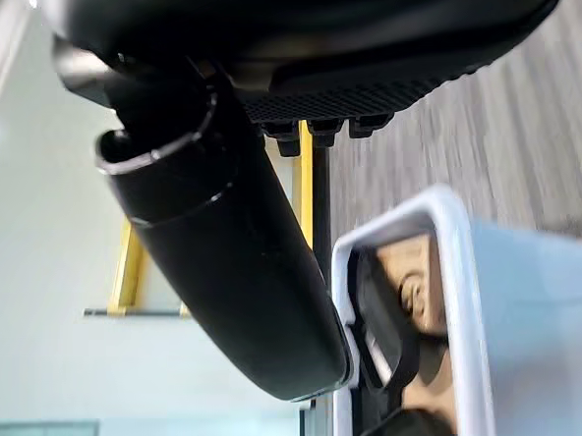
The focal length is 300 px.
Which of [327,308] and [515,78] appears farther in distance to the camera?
[515,78]

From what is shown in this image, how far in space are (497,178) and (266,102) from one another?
0.94 metres

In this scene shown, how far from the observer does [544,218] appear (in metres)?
0.68

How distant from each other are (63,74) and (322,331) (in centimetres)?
7.5

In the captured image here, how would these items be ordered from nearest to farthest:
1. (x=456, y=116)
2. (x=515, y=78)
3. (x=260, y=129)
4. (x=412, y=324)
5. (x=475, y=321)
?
(x=260, y=129)
(x=475, y=321)
(x=412, y=324)
(x=515, y=78)
(x=456, y=116)

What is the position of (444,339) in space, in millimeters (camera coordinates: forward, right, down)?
(411, 215, 169)

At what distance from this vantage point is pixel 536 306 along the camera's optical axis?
35.3 centimetres

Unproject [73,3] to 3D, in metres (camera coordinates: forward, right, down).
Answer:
(0.043, -0.031, -0.031)

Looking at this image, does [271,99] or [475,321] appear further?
[475,321]

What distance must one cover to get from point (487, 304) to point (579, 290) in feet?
0.52

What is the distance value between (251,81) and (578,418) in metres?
0.50

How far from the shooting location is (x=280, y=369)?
0.07m

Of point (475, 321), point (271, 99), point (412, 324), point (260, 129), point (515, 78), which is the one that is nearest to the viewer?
point (271, 99)

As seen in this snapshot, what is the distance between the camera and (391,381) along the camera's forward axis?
0.42 metres

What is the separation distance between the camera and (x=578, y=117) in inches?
24.39

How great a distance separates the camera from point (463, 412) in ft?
0.94

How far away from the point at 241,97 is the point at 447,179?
109.0 cm

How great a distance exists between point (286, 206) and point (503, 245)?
0.40 m

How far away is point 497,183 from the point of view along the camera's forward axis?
2.655 feet

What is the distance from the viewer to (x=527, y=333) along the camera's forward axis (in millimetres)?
339

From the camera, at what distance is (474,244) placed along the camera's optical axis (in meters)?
0.35

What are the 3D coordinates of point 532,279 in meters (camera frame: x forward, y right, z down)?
(0.364, 0.298, 0.076)

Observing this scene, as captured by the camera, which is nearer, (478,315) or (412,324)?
(478,315)
